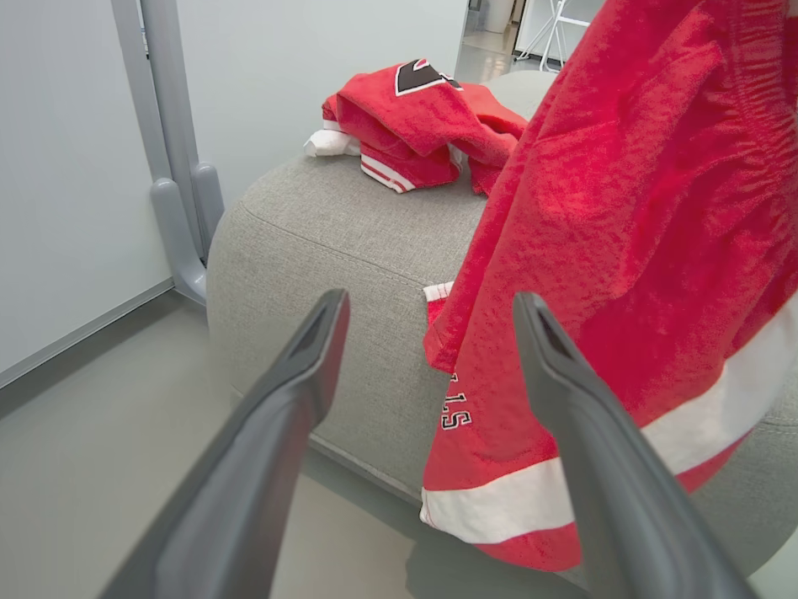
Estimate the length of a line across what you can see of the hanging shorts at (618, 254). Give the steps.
True span ≈ 16.1 cm
Edge pixels: (496, 183), (793, 356)
Span in the image = √((793 − 496)² + (356 − 183)²) = 344 px
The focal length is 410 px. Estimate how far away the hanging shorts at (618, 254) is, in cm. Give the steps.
Distance from the camera = focal length × true span ÷ span in the image = 410 × 16.1 ÷ 344 = 19.2 cm
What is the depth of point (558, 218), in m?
0.19
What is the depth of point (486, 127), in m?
0.35
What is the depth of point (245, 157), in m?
0.72
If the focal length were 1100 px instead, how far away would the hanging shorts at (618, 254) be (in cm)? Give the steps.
Distance from the camera = focal length × true span ÷ span in the image = 1100 × 16.1 ÷ 344 = 51.5 cm
